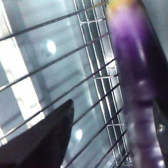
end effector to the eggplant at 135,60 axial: 0.7 inches
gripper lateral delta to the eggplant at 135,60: 0.5 inches right
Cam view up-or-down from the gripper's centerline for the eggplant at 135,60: Up
